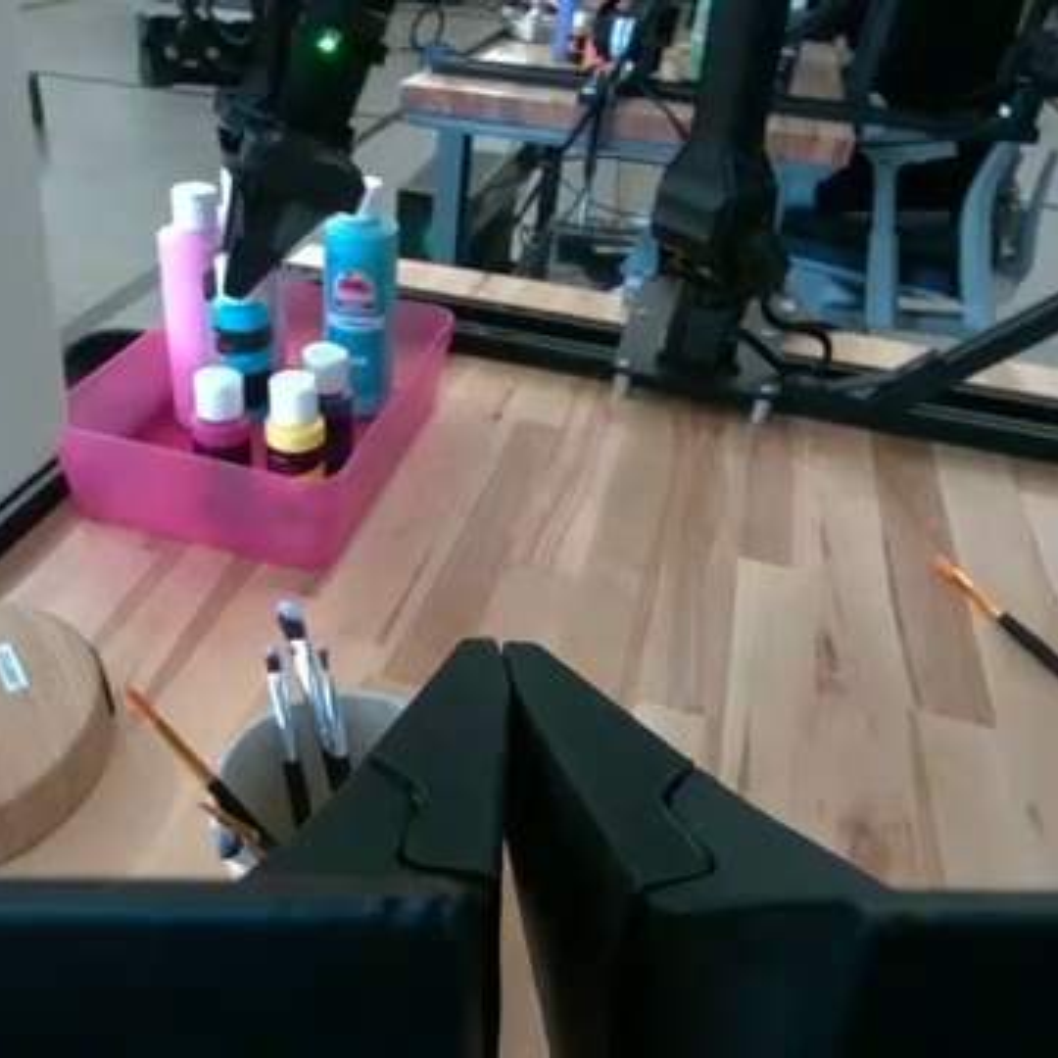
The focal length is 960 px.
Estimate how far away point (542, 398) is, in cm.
74.0
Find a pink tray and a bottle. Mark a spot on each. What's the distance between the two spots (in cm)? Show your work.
Pink tray: at (157, 489), depth ≈ 54.9 cm
Bottle: at (295, 427), depth ≈ 53.2 cm
Offset in the image plane ≈ 8.8 cm
Depth offset = 54.9 - 53.2 = 1.7 cm
Straight-line distance = √(offset in the image plane² + depth offset²) = √(8.8² + 1.7²) = 9.0 cm
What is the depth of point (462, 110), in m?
1.742
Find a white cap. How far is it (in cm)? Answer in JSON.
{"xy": [327, 357], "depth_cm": 55.4}
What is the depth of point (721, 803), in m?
0.068
